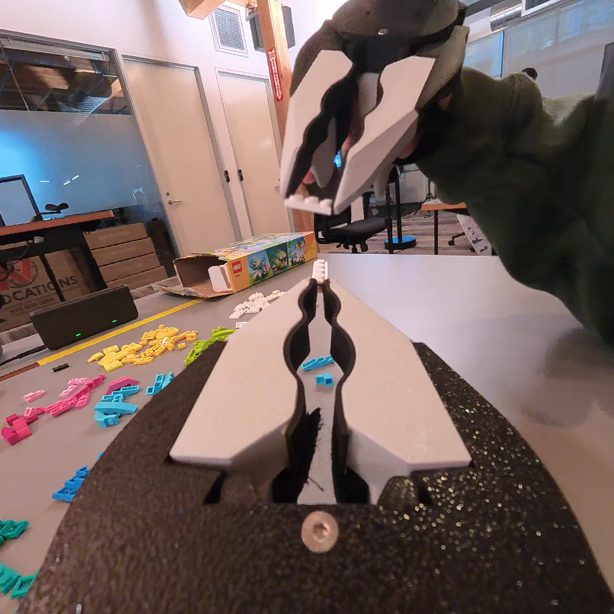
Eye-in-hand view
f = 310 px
camera-to-thin white strip at 320,268 distance: 14.8 cm
viewer distance to pixel 392,305: 41.2 cm
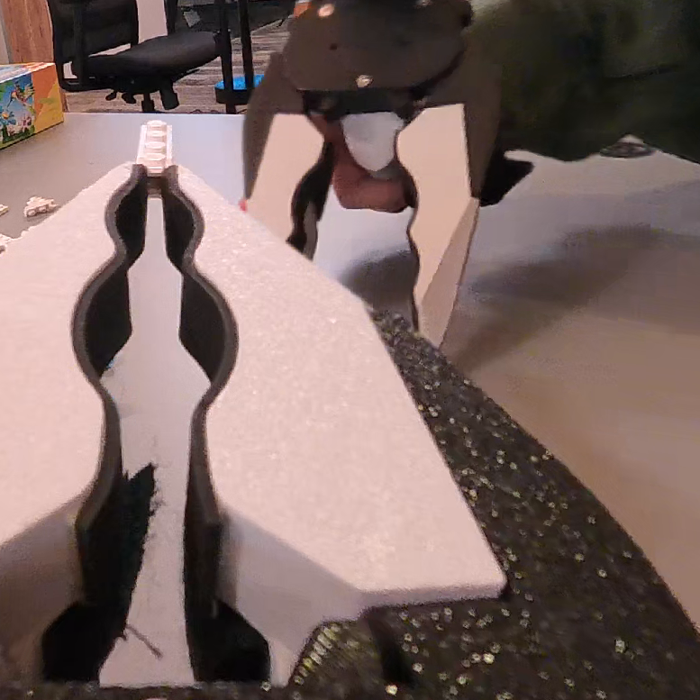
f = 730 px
camera-to-pixel 610,528 distance: 8.1 cm
viewer distance to the grey table at 595,363: 30.2 cm
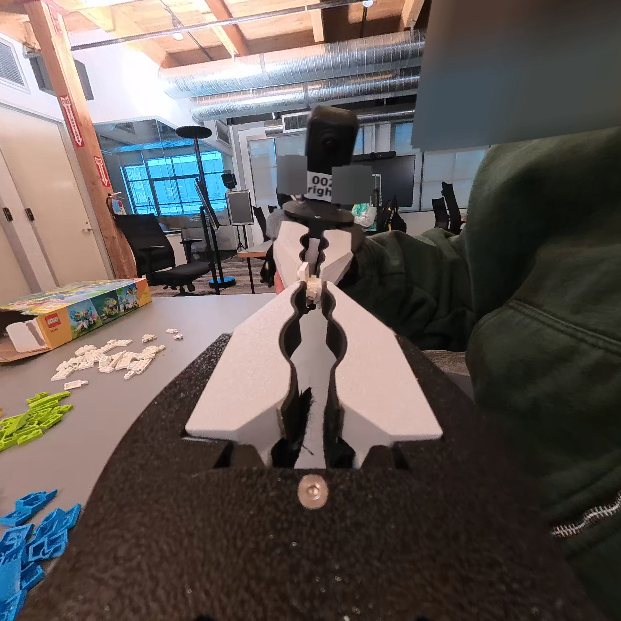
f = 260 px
camera-to-flat grey table at 208,312 distance: 55.0 cm
viewer distance to the wooden post at 77,141: 277.6 cm
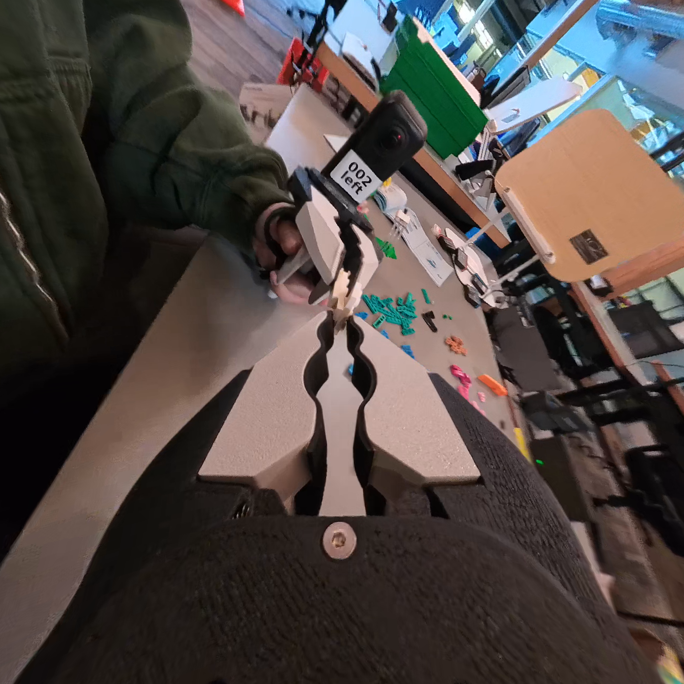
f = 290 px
camera-to-instruction booklet at 425,244 distance: 65.5 cm
viewer distance to pixel 230,451: 7.0 cm
